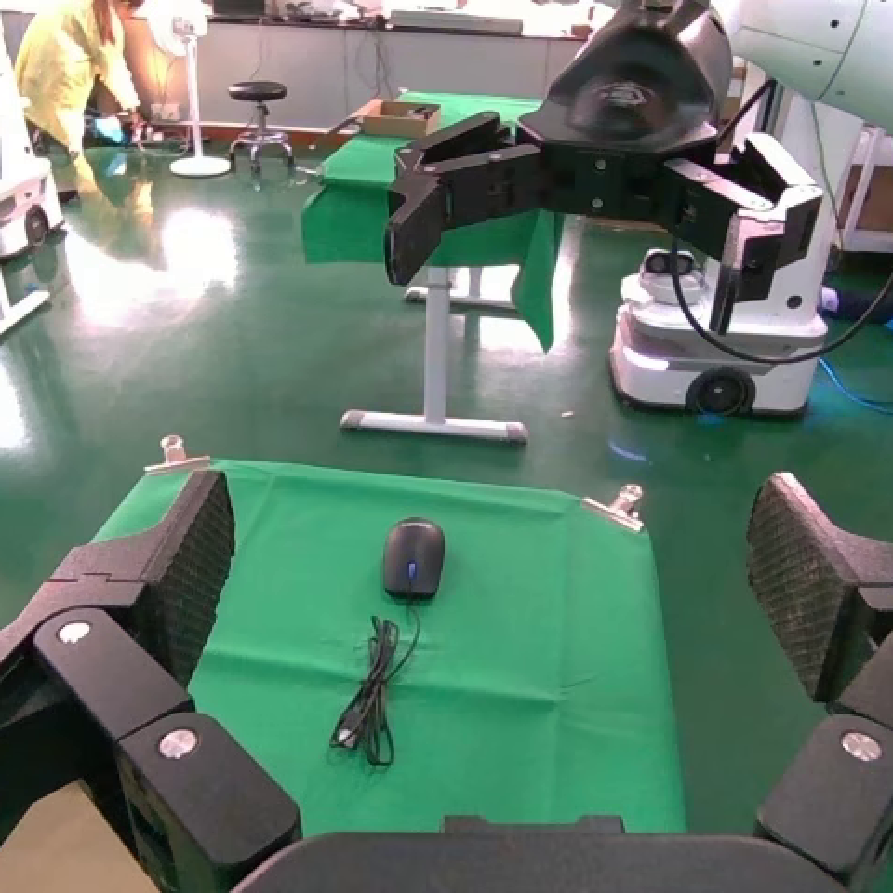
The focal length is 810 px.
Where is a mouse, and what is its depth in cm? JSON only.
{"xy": [415, 540], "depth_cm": 80.4}
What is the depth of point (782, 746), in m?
1.495
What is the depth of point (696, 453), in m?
2.298
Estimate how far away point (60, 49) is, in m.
4.195
